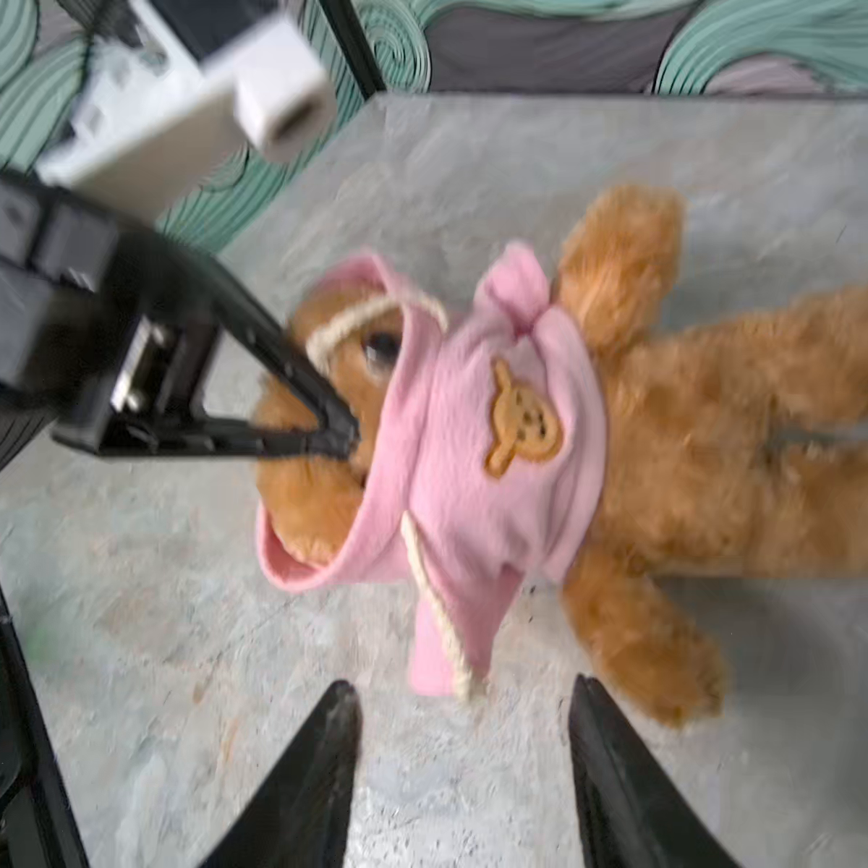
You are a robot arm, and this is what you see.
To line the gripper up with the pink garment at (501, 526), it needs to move 0.6 in to the right.
